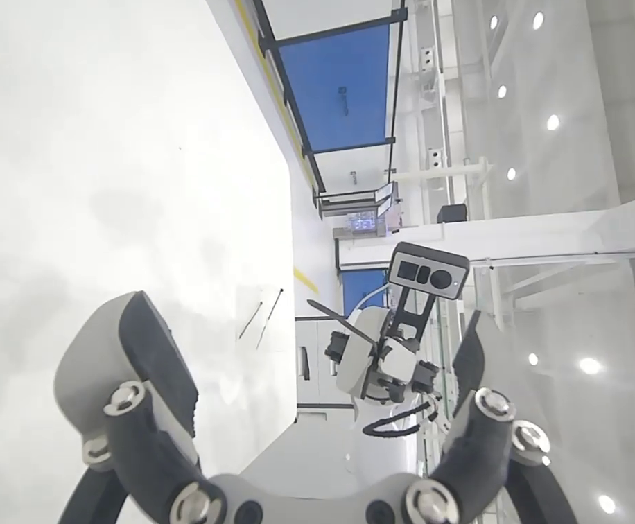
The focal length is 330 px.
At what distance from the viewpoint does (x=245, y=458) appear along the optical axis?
0.396 metres

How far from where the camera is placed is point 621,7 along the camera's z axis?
125.69 inches

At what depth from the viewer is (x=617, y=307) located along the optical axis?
314.6 centimetres

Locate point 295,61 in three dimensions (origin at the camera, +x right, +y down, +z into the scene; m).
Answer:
(-0.144, -1.311, 2.210)

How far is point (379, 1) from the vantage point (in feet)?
6.251

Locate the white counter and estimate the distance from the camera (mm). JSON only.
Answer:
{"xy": [50, 115], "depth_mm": 194}

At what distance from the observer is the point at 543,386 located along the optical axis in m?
3.914

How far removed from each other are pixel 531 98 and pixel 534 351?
333.6cm

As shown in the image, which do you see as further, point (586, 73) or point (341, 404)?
point (586, 73)

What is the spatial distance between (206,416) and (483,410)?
32.4 cm

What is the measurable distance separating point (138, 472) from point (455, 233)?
415.3cm

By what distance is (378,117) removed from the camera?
267.6 cm

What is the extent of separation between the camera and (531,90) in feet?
14.137

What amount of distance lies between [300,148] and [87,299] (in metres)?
2.962

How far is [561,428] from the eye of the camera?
11.733ft

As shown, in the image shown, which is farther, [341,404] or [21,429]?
[341,404]

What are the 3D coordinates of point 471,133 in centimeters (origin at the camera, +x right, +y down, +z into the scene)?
(249.0, -205.1, 531.0)

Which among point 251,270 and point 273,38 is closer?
point 251,270
